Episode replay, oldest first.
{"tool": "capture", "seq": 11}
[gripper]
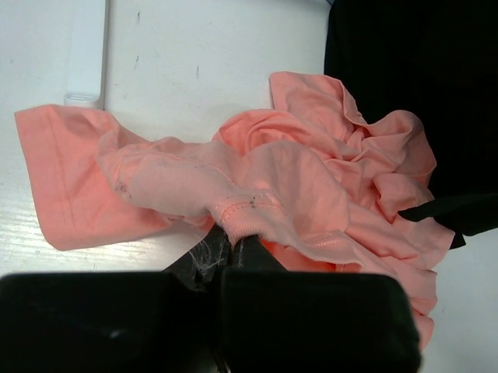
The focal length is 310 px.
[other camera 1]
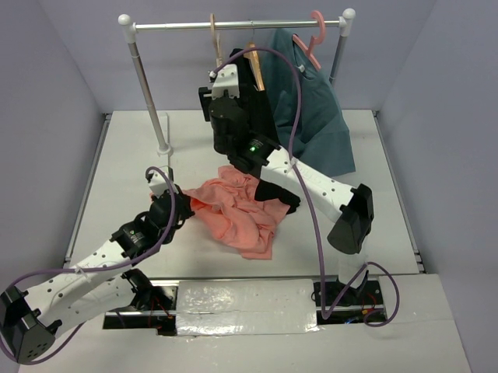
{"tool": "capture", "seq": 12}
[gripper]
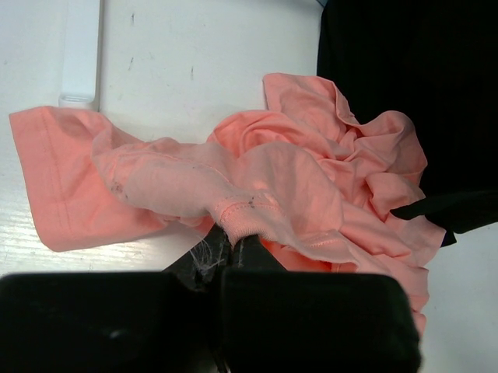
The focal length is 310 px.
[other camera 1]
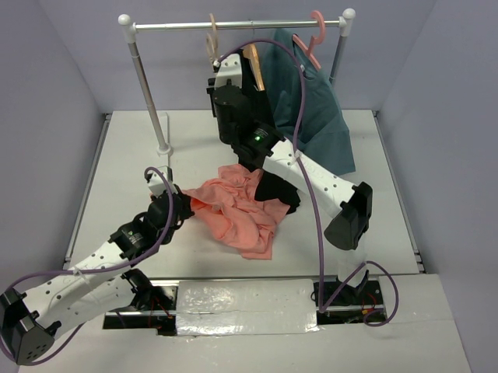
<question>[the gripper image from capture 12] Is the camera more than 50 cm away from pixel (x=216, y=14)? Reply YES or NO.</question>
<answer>NO</answer>
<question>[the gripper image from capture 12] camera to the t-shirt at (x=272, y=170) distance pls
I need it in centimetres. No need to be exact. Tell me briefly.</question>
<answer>In camera coordinates, the t-shirt at (x=272, y=170) has a depth of 23 cm.</answer>
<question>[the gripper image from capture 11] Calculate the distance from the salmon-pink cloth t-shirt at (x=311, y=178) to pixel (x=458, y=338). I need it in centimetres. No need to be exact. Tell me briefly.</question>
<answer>Between the salmon-pink cloth t-shirt at (x=311, y=178) and pixel (x=458, y=338), the distance is 30 cm.</answer>
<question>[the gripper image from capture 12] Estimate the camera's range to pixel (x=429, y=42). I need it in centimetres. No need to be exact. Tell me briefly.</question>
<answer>Along the camera's viewing axis, pixel (x=429, y=42) is 30 cm out.</answer>
